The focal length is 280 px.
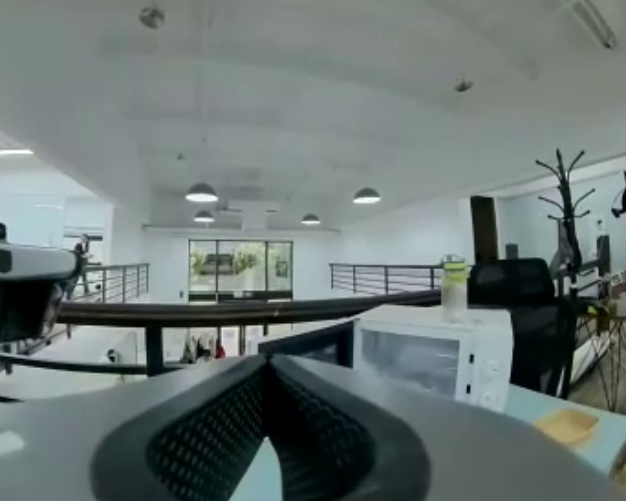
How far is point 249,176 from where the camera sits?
270.78 inches

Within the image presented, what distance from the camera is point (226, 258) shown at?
26.960 feet

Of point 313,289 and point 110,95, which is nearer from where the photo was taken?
point 110,95

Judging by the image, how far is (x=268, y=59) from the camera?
302.0cm

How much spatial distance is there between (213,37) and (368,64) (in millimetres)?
2037

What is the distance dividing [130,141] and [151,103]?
4.988ft

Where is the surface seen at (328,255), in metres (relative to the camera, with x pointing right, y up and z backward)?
(0.511, -0.153, -9.124)

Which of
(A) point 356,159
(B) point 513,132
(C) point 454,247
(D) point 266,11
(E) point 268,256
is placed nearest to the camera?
(D) point 266,11

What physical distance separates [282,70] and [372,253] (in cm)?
547.0

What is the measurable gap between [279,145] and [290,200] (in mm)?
2894

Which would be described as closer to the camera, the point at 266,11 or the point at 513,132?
the point at 266,11

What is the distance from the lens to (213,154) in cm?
554.9

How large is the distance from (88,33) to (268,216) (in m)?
6.430

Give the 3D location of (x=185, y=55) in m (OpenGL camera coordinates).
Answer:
(-1.521, 2.428, -2.711)

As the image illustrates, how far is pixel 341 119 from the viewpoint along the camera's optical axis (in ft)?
15.419

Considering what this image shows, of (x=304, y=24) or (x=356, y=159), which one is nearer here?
(x=304, y=24)

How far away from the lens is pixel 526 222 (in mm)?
4990

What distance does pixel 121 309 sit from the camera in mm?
820

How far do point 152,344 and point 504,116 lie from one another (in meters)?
5.222

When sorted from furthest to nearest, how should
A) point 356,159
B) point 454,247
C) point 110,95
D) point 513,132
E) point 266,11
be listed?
point 356,159
point 454,247
point 513,132
point 110,95
point 266,11

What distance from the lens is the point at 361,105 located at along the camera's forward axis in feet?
13.894

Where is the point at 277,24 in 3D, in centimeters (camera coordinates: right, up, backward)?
(-31.6, 247.1, -245.4)

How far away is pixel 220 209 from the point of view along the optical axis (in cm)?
725.4
